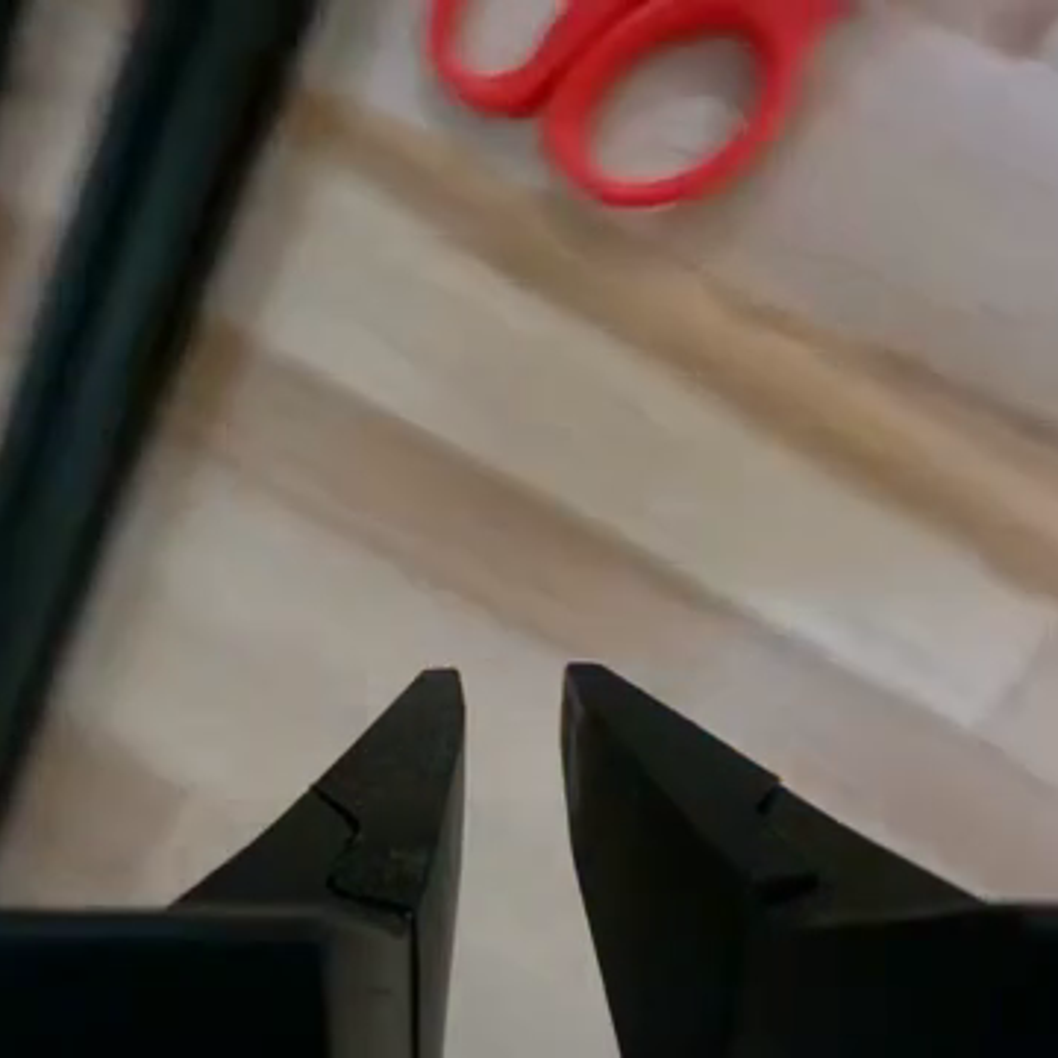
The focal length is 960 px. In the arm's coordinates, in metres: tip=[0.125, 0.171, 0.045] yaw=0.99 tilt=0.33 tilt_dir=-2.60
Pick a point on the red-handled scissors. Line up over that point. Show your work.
Red-handled scissors: at (568, 101)
Going straight down, the gripper lands at: (583, 580)
Error right in the picture: about -0.004 m
Error up in the picture: about 0.077 m
Picture right, in the arm's axes = (cos(yaw), sin(yaw)) = (cos(0.99), sin(0.99)) = (0.549, 0.836)
Picture up, in the arm's axes = (-sin(yaw), cos(yaw)) = (-0.836, 0.549)
Move = error right * picture right + error up * picture up = -0.004 * (0.549, 0.836) + 0.077 * (-0.836, 0.549) = (-0.067, 0.039) m
Goal = tip + move = (0.125, 0.171) + (-0.067, 0.039) = (0.058, 0.210) m
Length of the move = sqrt((-0.067)^2 + 0.039^2) = 0.078 m
Lined up already (within 0.02 m)? 0.078 >= 0.02, so no
